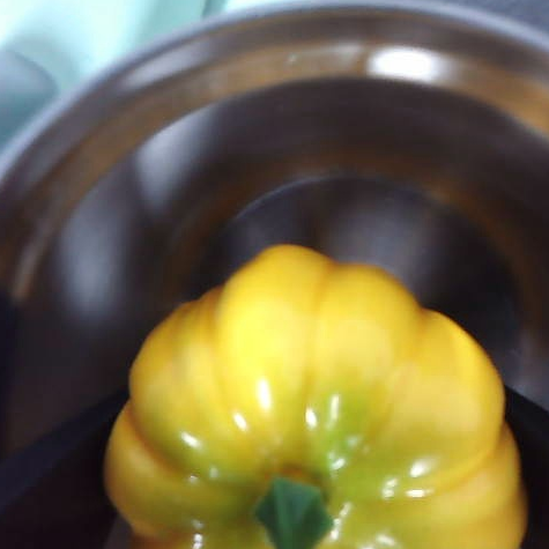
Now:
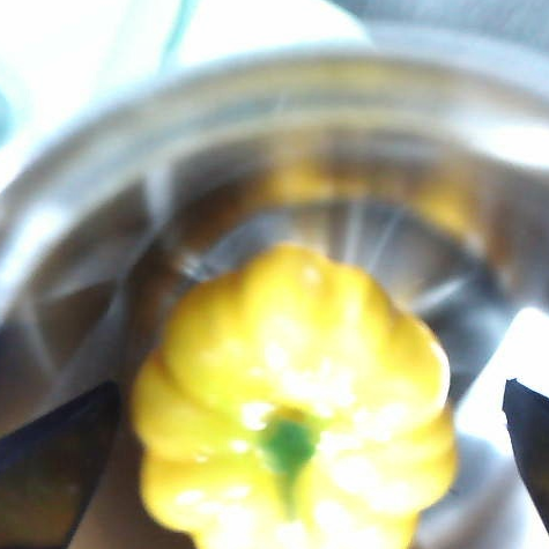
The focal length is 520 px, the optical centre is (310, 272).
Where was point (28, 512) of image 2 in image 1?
on the gripper
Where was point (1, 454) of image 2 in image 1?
on the gripper
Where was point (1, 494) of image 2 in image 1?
on the gripper
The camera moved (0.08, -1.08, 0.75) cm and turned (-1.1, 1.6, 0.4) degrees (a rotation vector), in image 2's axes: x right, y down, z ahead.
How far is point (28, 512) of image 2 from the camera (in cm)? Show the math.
Same point in image 1: it moves with the camera, so can't triangulate
Estimated depth ≈ 9.0 cm
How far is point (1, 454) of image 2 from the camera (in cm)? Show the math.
Same point in image 1: it moves with the camera, so can't triangulate
Estimated depth ≈ 8.8 cm
